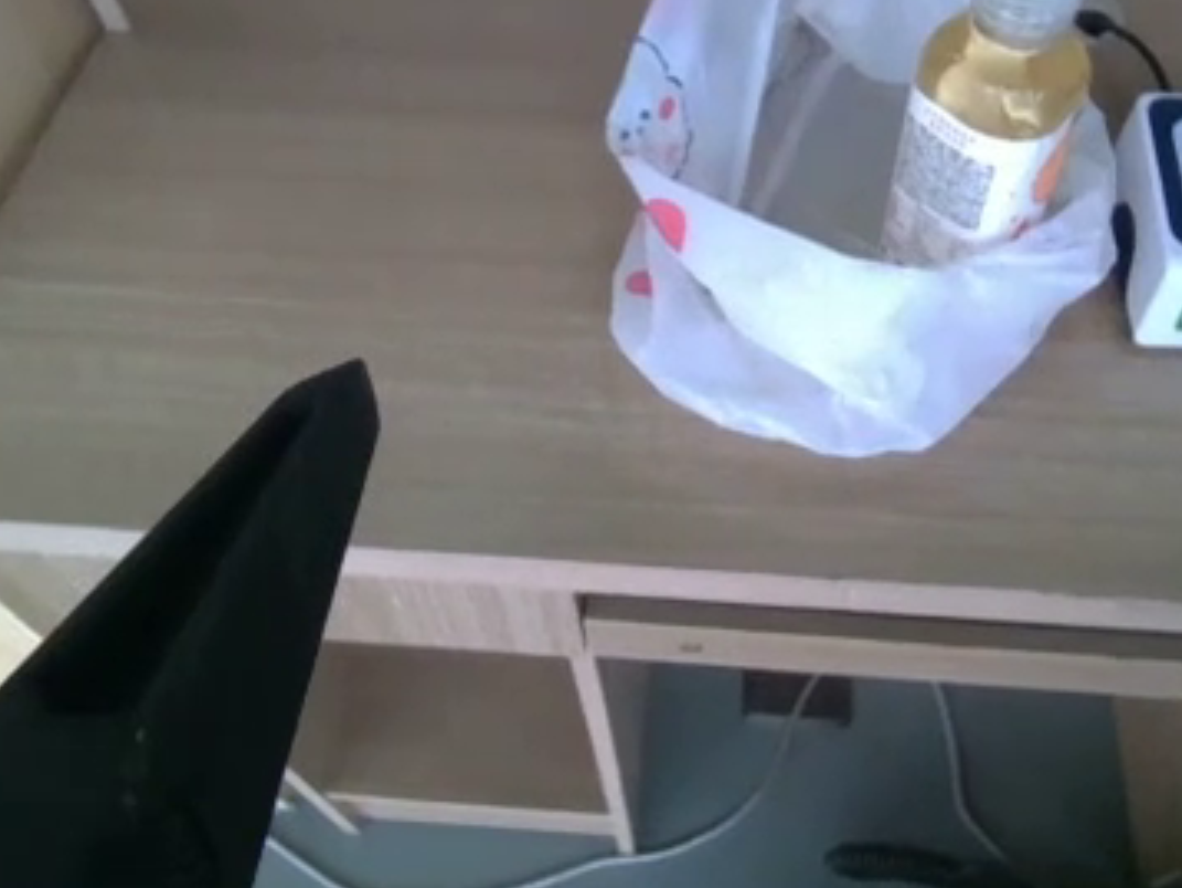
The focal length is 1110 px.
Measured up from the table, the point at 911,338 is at 7 centimetres.
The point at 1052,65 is 14 centimetres above the table.
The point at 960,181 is 9 centimetres above the table.
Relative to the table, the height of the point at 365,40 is 0 centimetres.
